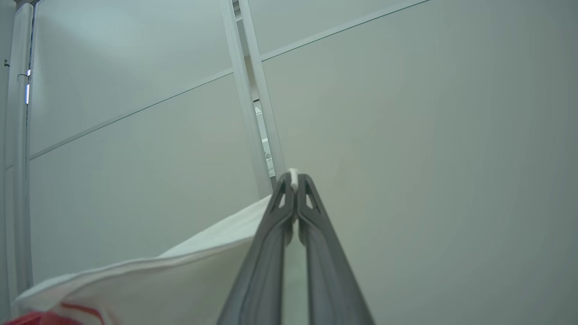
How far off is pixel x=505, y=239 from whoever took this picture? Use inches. Estimated at 11.4in.
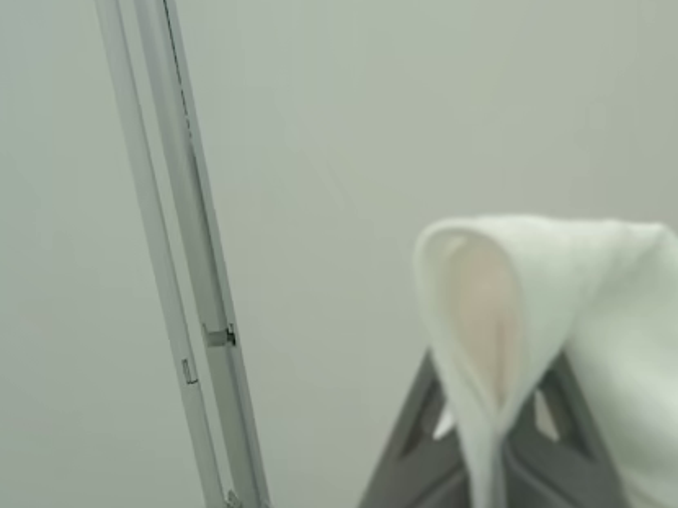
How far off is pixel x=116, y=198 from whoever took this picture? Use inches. Estimated at 39.4in.
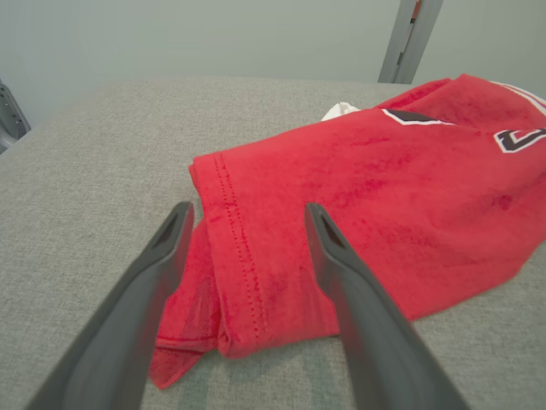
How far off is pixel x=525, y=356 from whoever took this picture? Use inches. Estimated at 5.6in.
